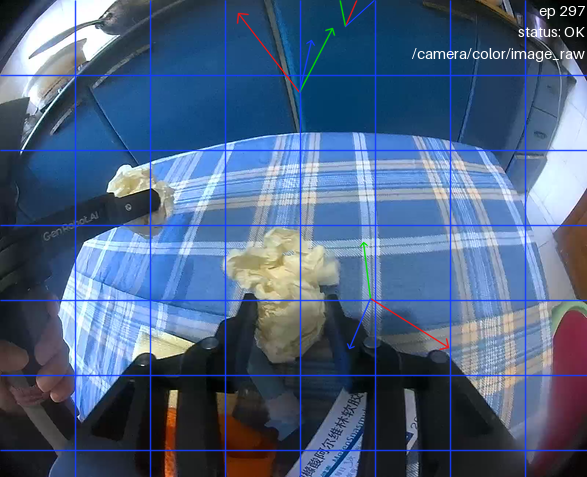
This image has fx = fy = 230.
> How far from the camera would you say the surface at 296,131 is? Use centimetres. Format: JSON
{"result_cm": 43.7}
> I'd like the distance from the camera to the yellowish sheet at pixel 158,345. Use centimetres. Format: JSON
{"result_cm": 12.0}
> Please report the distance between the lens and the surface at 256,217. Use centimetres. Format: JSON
{"result_cm": 18.5}
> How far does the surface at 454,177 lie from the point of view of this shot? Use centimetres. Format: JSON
{"result_cm": 16.4}
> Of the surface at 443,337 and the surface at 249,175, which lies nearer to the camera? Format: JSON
{"result": "surface at 443,337"}
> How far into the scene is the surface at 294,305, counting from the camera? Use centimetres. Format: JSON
{"result_cm": 11.0}
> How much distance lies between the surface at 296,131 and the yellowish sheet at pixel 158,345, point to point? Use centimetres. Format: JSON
{"result_cm": 45.2}
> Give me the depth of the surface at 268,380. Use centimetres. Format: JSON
{"result_cm": 10.3}
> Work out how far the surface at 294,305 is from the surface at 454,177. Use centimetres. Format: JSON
{"result_cm": 18.5}
